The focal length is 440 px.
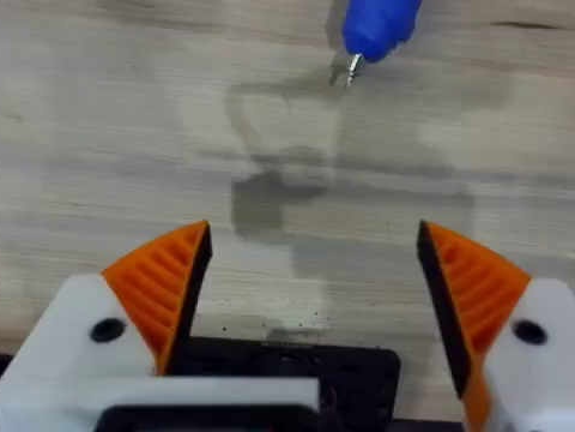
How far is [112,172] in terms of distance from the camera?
0.350 metres

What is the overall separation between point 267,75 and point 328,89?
0.048m

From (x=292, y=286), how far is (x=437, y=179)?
15.1 cm

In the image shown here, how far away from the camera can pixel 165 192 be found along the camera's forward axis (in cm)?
35.5

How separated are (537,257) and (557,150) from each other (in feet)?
0.307

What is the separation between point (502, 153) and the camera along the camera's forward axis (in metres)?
0.347

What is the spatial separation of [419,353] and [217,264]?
200mm

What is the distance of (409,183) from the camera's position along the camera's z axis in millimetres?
353

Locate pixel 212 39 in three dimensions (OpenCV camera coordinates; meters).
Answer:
(-0.055, -0.130, 0.324)

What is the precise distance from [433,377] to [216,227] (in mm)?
243

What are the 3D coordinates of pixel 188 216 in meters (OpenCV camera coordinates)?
(-0.079, 0.000, 0.360)

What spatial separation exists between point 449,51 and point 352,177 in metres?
0.121

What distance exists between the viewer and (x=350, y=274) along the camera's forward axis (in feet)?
1.229

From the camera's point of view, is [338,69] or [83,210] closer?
[338,69]

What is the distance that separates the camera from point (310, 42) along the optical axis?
1.065 ft

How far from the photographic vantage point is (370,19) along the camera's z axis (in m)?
0.283

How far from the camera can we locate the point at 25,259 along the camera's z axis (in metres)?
0.369

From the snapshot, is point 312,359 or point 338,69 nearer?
point 338,69

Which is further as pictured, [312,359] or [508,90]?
[312,359]

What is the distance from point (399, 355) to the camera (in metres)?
0.396

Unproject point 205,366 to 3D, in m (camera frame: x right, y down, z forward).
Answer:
(-0.069, 0.128, 0.380)
